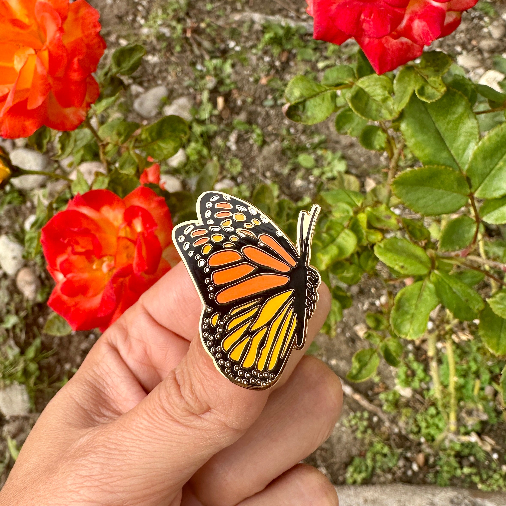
[INFO] the red rose at (106,253) real width: 8 centimetres
[INFO] the red rose at (106,253) distance to camera: 39 centimetres
[INFO] the pebble at (28,165) physical width: 4 centimetres
